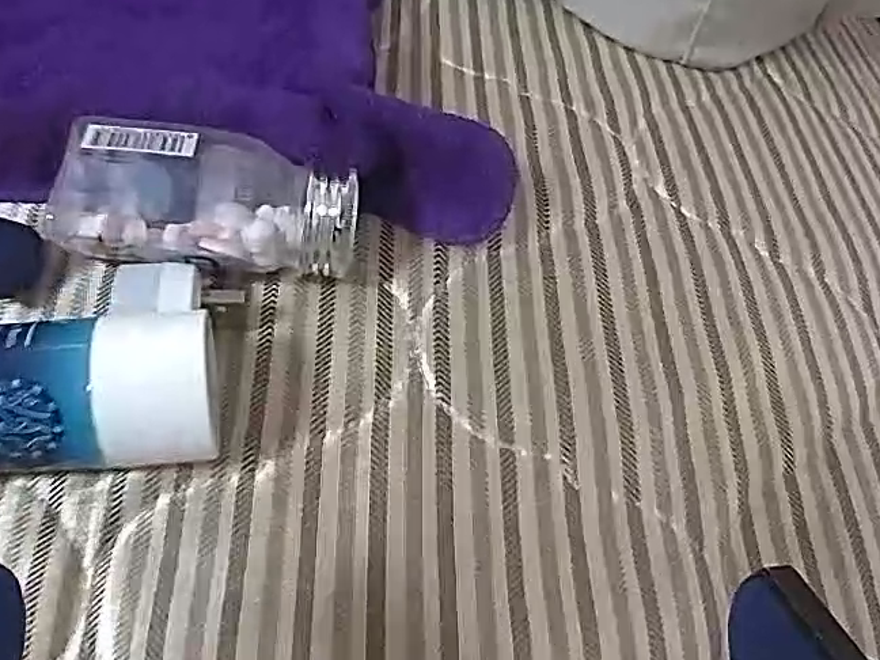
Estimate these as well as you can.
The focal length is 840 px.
Seen from the camera, is the motion right or left when the hand shifts sideways from where the pill bottle near x=197, y=208 is to where the blue-and-white bottle near x=55, y=391 is? Answer in JSON.
=> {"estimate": "left"}
Which direction of camera yaw, left or right, would bring the blue-and-white bottle near x=55, y=391 closer to the middle of the image? Answer in JSON.
=> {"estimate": "left"}
Which half of the picture (left or right) would you mask so that the pill bottle near x=197, y=208 stays visible? Answer in JSON.
=> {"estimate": "right"}
